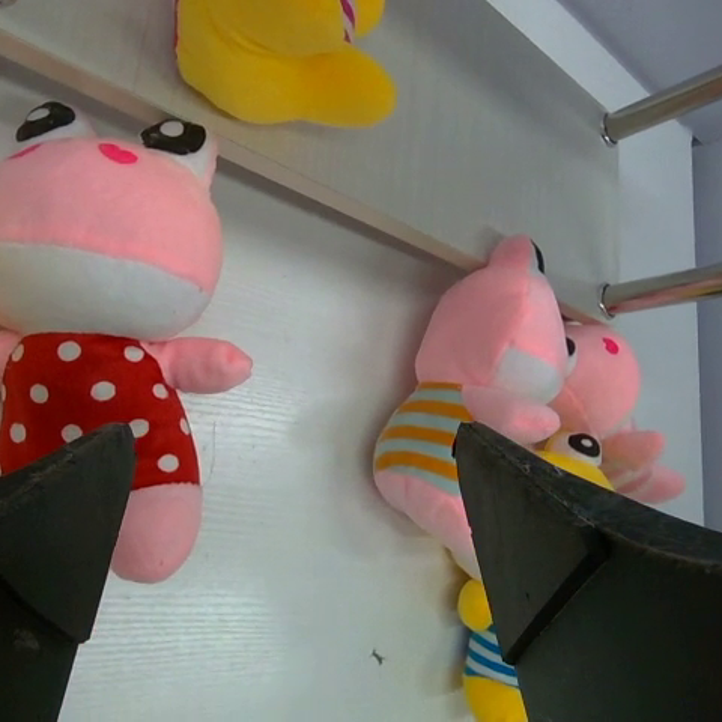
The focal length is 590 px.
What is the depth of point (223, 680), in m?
0.314
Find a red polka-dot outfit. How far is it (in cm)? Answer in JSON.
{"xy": [69, 384], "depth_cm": 21.9}
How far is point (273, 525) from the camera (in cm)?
34.1
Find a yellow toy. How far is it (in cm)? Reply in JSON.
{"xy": [280, 60], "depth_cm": 23.3}
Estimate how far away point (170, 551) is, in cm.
21.6
